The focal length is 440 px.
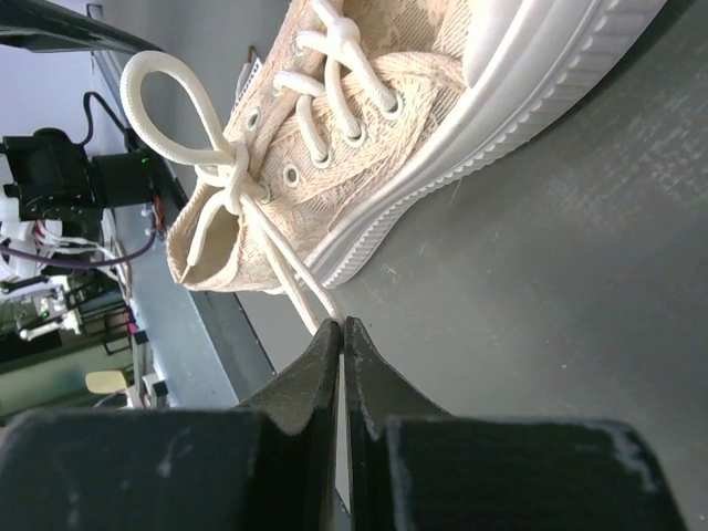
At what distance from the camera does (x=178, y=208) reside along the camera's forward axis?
48.9cm

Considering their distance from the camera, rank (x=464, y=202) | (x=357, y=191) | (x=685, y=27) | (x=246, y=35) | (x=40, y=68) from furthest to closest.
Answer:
1. (x=40, y=68)
2. (x=246, y=35)
3. (x=464, y=202)
4. (x=357, y=191)
5. (x=685, y=27)

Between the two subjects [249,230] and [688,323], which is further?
[249,230]

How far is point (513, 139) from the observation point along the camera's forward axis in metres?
0.138

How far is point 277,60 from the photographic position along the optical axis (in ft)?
0.516

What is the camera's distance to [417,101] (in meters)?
0.121

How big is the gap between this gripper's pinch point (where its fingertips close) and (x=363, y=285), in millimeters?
103

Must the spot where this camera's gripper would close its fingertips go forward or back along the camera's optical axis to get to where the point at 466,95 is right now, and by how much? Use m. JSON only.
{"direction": "back", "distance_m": 0.034}

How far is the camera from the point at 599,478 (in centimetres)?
3.2

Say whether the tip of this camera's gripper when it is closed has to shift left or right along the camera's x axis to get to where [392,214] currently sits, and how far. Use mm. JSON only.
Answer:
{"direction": "right", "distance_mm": 21}

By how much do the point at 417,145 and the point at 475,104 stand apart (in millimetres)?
22

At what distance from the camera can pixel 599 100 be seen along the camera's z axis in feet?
0.423

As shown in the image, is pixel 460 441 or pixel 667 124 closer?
pixel 460 441

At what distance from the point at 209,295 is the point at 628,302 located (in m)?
0.430

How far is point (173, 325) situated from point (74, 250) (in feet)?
1.176

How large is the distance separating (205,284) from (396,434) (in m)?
0.195

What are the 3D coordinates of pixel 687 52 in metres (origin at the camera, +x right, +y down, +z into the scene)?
(0.086, -0.056, 0.110)

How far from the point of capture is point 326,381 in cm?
9.2

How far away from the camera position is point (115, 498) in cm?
3.0

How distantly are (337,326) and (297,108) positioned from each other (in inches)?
2.91

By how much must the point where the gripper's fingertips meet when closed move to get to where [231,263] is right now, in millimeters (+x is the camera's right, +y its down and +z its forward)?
(-51, -23, 46)

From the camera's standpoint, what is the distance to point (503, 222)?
166 millimetres

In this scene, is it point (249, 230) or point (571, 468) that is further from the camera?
point (249, 230)

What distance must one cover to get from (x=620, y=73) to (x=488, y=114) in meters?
0.042

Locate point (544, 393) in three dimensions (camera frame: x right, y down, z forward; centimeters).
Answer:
(7.5, 4.9, 17.0)

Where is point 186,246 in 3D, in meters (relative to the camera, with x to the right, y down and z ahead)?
(-0.088, -0.012, 0.227)

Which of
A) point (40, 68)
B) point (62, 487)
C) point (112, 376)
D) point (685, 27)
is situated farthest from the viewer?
point (112, 376)
